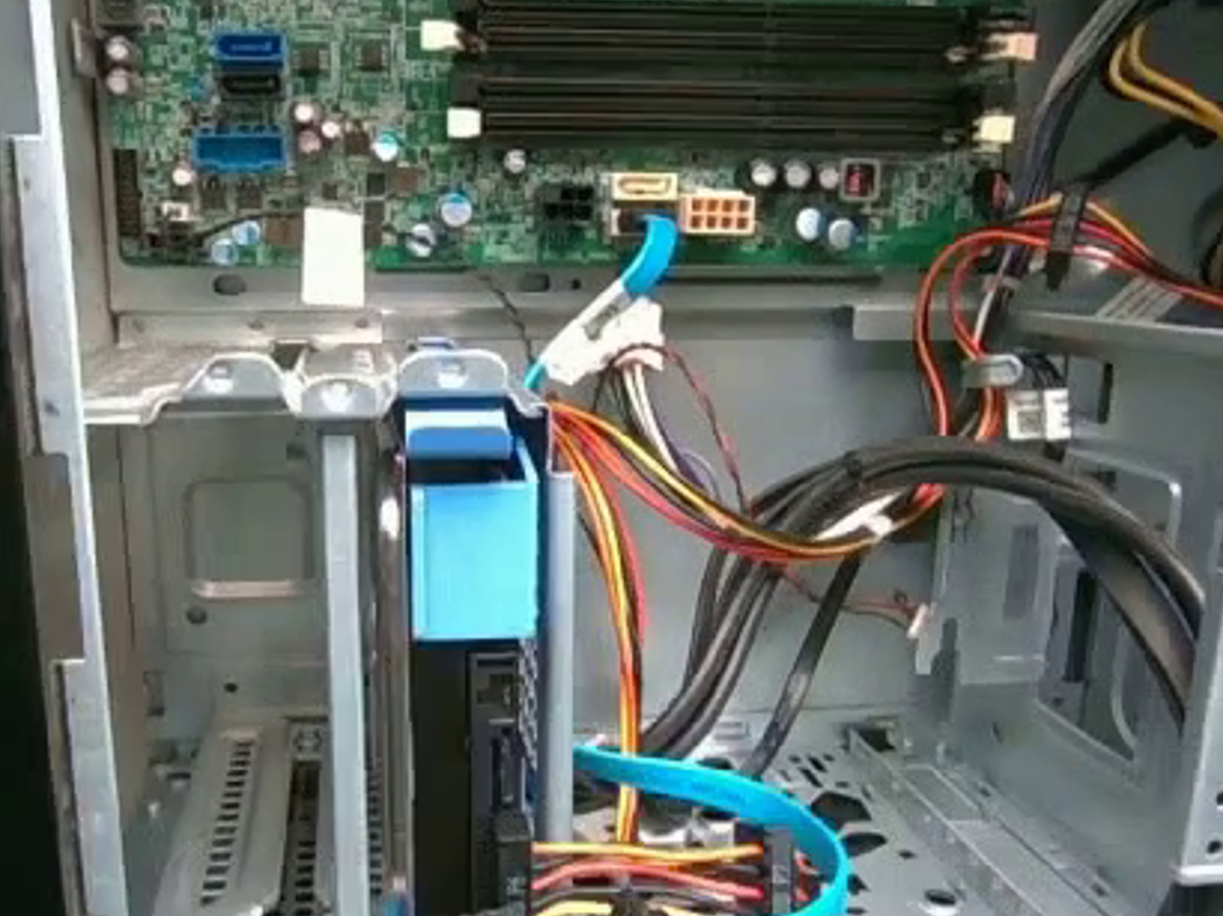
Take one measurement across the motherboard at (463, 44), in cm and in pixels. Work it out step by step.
Physical size ≈ 23.5 cm
Edge pixels: (99, 44), (1024, 44)
Apparent size = 1024 - 99 = 925 px
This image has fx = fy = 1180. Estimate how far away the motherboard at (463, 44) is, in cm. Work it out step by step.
Depth = focal length × physical size / apparent size = 1180 × 23.5 / 925 = 30.0 cm
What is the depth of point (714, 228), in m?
0.315
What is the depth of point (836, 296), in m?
0.344
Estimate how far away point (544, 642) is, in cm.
21.1
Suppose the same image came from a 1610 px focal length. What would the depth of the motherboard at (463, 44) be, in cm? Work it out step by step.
Depth = focal length × physical size / apparent size = 1610 × 23.5 / 925 = 40.9 cm
